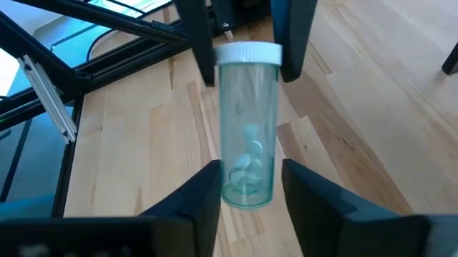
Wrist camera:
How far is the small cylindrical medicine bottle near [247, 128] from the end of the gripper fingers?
2.6 cm
